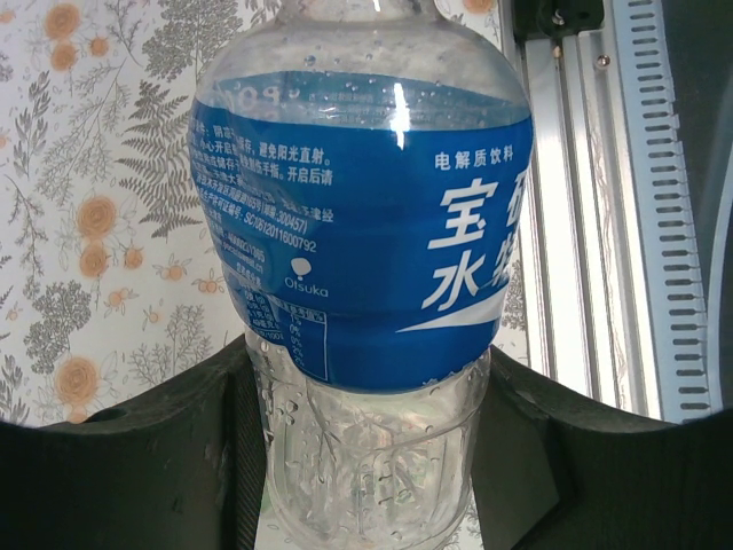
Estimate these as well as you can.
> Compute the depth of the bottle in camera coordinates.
57 millimetres
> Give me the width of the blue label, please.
52 millimetres
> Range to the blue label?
63 millimetres
